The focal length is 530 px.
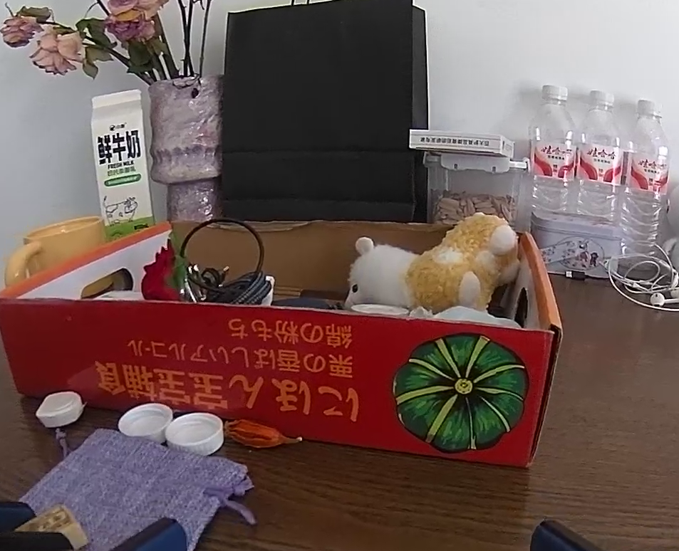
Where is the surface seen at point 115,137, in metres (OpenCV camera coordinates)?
(-0.298, -0.200, 0.657)

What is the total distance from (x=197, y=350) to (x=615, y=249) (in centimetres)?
48.9

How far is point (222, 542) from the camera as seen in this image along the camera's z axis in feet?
0.605

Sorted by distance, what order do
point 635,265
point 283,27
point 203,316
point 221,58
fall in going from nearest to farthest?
point 203,316
point 635,265
point 283,27
point 221,58

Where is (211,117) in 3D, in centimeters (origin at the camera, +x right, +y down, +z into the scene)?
(-17.0, -22.0, 68.2)

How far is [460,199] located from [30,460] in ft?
1.667

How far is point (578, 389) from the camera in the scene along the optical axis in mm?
302

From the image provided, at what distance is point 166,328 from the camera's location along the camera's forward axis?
25.1 centimetres

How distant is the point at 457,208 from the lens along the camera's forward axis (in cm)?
60.1

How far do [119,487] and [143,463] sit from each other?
1.8 cm

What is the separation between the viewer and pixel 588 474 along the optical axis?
0.718 feet

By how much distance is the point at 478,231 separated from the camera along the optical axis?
0.372 metres

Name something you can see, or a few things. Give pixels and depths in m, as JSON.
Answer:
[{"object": "block", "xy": [57, 520], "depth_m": 0.173}, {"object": "pouch", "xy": [139, 498], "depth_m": 0.202}]

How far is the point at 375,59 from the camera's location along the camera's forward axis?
1.944 ft

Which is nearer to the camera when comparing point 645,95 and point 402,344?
point 402,344

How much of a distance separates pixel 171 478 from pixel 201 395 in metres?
0.055

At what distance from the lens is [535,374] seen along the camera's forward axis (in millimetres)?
209
